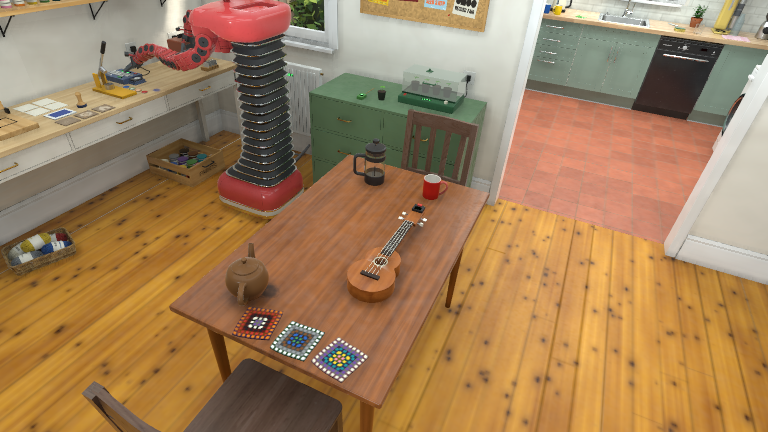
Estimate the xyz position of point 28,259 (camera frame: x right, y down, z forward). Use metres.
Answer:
(-2.061, 0.252, 2.548)

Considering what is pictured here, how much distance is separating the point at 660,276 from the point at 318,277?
237.8 centimetres

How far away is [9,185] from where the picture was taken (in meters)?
2.701

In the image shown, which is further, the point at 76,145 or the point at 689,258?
the point at 689,258

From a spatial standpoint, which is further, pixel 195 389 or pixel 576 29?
pixel 576 29

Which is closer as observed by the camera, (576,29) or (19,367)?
(19,367)

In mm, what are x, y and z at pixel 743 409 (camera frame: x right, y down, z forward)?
(1710, 920, 2090)

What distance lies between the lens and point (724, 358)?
7.640 feet

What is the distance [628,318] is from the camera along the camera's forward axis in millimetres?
2524

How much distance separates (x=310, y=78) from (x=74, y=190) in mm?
1849

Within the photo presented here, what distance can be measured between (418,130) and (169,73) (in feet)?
6.318

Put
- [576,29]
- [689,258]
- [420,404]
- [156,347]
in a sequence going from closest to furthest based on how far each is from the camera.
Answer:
[420,404], [156,347], [689,258], [576,29]

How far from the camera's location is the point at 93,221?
298.0cm

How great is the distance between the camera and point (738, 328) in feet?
8.225

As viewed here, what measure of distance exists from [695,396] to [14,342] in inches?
131.86

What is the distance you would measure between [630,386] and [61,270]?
3.184 meters

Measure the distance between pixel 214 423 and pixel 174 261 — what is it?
151.9 centimetres

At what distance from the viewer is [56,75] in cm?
276.3

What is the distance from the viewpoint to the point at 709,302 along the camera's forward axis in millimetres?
2666

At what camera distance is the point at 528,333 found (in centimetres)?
239.5

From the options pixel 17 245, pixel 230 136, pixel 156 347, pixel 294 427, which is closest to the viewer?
pixel 294 427

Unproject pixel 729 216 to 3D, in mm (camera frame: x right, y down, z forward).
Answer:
(2147, 3, 2731)

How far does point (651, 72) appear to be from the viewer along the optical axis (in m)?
4.911
